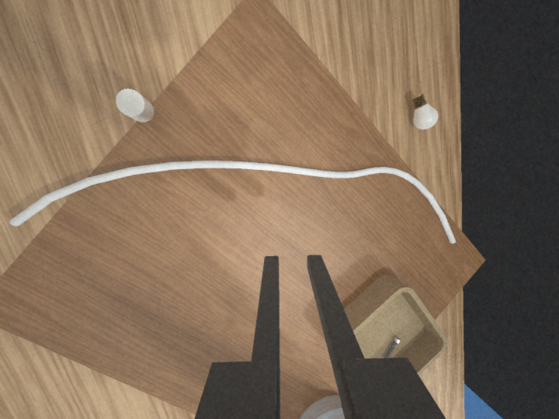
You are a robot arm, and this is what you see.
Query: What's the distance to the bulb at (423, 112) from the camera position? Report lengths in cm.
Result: Looks like 24.0 centimetres.
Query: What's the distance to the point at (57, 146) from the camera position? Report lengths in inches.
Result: The depth is 7.4 inches.
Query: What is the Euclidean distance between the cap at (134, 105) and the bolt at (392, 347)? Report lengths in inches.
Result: roughly 15.3 inches
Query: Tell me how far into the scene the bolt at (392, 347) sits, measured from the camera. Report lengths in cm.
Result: Approximately 30.1 centimetres.
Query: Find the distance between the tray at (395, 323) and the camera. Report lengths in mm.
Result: Its depth is about 302 millimetres.
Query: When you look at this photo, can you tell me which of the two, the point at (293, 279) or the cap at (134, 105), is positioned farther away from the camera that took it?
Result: It's the point at (293, 279).
